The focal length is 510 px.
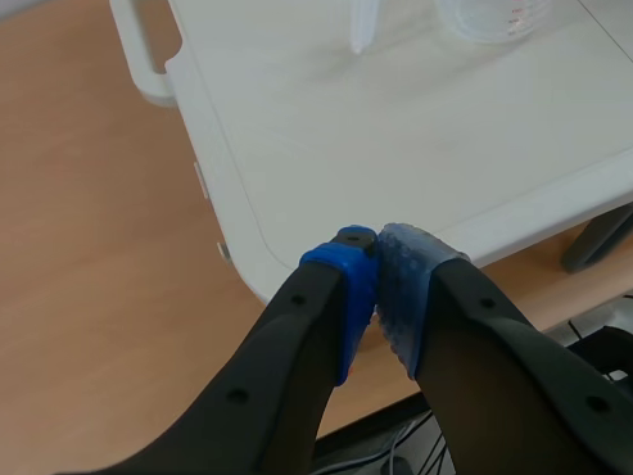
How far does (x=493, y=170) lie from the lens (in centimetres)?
29.3

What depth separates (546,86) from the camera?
306 mm

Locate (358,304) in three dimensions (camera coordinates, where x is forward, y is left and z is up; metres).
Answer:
(0.115, -0.010, -0.015)

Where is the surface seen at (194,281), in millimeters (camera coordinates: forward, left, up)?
(539, 129, -47)

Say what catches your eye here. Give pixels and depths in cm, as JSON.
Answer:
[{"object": "wooden floor", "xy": [32, 298], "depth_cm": 56.3}]

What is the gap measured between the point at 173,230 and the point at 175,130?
0.133 meters

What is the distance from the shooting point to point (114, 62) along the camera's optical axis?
673 millimetres

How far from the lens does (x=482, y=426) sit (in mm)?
84

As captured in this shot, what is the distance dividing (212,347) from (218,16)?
1.013 ft

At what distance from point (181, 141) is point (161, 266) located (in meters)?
0.157

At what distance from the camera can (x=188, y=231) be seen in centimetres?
56.3

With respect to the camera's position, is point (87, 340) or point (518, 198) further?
point (87, 340)

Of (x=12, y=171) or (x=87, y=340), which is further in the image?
(x=12, y=171)

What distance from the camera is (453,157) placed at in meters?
0.299

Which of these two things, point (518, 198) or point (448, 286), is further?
point (518, 198)

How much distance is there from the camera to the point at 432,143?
30.5 centimetres

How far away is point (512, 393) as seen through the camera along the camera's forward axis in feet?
0.240

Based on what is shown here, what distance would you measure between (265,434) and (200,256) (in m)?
0.500
